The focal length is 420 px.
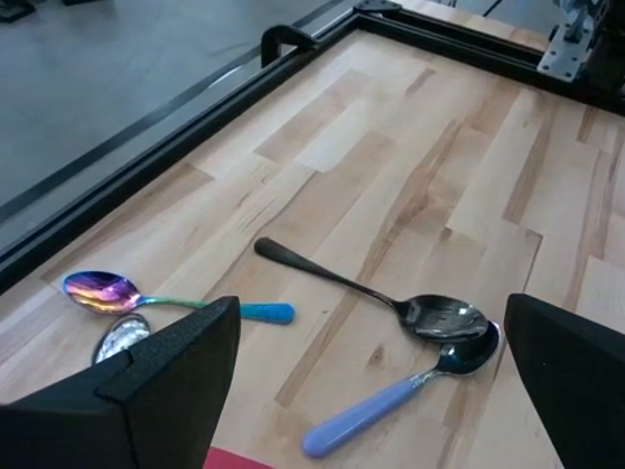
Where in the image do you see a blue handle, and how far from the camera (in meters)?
(374, 400), 0.286 meters

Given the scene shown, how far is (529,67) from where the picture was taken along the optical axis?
579 millimetres

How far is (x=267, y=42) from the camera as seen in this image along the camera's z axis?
0.593m

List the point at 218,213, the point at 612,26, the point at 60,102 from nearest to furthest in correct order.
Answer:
the point at 218,213
the point at 612,26
the point at 60,102

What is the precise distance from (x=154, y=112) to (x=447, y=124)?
176.7 centimetres

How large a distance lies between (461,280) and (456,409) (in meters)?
0.113

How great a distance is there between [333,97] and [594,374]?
1.664 feet

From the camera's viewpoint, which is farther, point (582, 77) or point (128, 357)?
point (582, 77)

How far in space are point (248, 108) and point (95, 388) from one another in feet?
1.589

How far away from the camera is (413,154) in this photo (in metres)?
0.470

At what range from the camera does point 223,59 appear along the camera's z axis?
7.557ft

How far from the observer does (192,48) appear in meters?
2.375

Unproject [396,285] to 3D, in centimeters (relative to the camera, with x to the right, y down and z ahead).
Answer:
(7.2, 4.4, 35.6)

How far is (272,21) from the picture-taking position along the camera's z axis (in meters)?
2.628

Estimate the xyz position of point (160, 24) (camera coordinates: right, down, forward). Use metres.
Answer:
(-0.894, -1.245, 2.543)

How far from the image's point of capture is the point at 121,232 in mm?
386

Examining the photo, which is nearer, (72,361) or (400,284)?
(72,361)

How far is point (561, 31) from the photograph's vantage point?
2.088ft
